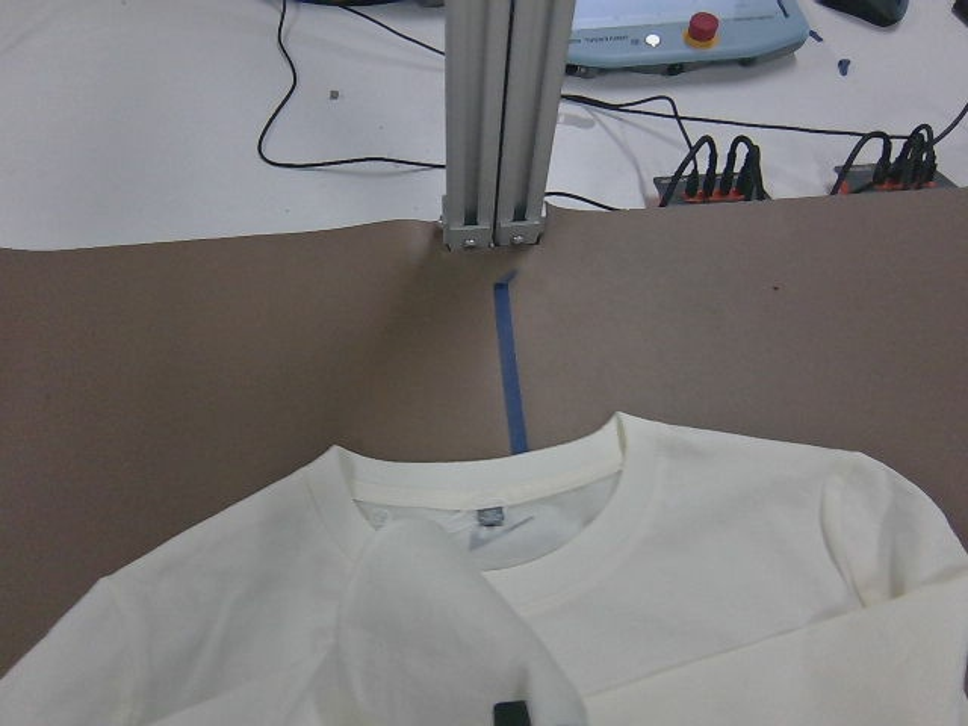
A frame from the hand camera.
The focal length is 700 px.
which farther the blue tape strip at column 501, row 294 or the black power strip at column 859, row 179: The black power strip.
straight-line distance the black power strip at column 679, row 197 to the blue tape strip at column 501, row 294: 23.6 centimeters.
